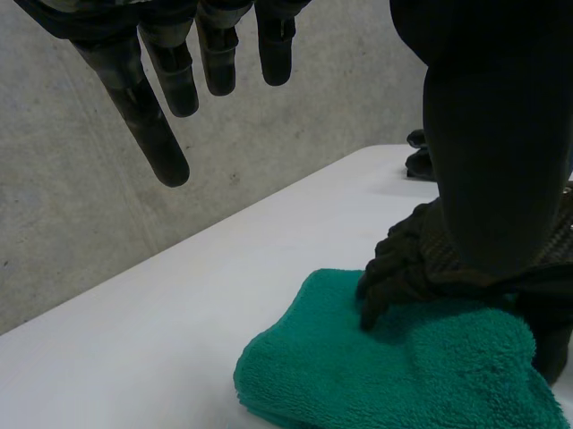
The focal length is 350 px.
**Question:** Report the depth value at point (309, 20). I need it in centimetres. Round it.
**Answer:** 83

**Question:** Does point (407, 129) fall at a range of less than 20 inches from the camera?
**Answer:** No

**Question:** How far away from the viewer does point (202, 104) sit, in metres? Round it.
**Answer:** 0.70

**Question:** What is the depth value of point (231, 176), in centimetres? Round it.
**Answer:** 76

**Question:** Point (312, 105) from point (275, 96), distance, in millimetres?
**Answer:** 117

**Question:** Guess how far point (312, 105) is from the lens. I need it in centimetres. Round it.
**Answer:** 87

